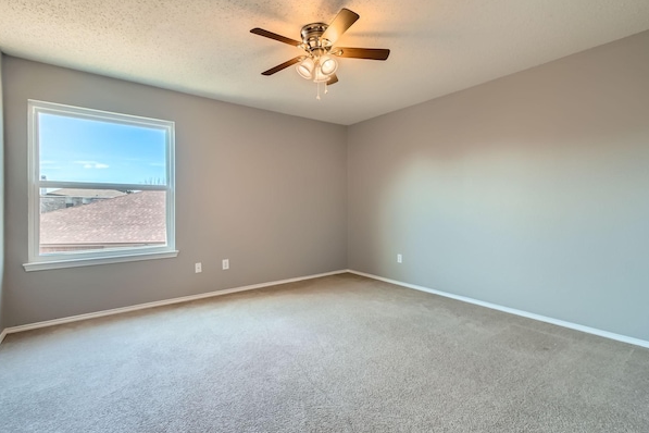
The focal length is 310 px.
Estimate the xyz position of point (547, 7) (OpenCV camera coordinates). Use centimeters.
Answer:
(150, -141, 213)

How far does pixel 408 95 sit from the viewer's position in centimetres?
377

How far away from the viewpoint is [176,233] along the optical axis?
11.7ft

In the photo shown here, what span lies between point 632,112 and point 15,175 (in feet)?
17.2

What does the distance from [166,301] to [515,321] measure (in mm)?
3686

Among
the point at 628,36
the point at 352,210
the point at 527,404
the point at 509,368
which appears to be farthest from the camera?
the point at 352,210

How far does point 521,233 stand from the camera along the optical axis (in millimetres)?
3211

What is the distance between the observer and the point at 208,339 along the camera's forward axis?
2.55 meters

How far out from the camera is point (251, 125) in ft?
13.5

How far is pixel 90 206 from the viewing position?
10.1 ft

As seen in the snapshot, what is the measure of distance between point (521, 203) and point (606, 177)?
677mm

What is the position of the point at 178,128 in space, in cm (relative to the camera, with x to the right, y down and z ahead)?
(-170, -102, 356)

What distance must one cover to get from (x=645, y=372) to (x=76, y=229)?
480 centimetres

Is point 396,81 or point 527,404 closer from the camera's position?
point 527,404

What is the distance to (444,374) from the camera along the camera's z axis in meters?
2.05

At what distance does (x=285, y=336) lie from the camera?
104 inches

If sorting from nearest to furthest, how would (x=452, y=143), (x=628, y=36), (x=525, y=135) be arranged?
(x=628, y=36) < (x=525, y=135) < (x=452, y=143)

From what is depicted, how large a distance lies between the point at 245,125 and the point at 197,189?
107 cm

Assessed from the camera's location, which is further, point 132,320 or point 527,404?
point 132,320

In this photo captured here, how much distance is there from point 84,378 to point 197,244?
6.18ft

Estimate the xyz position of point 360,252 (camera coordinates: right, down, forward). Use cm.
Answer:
(58, 59, 501)

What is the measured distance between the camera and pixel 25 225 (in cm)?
273
